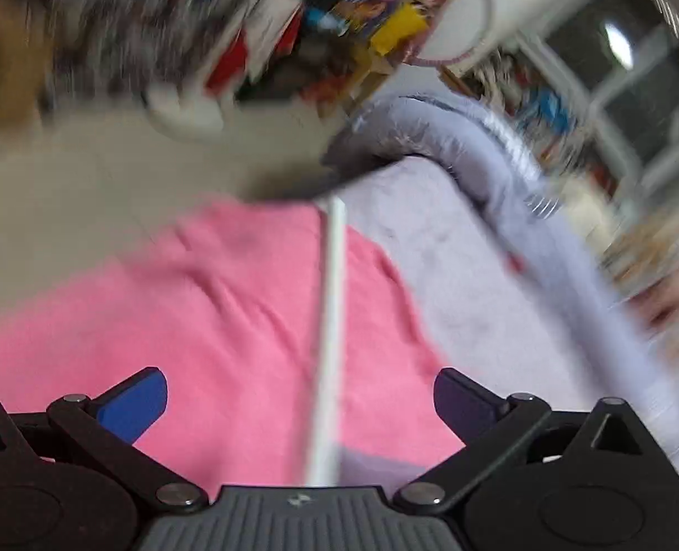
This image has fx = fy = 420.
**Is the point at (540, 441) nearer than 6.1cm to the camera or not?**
no

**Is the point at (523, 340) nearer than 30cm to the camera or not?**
no

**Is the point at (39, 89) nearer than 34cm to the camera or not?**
no

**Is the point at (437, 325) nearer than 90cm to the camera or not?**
yes

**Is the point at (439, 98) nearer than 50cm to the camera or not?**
no

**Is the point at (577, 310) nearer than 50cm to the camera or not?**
no

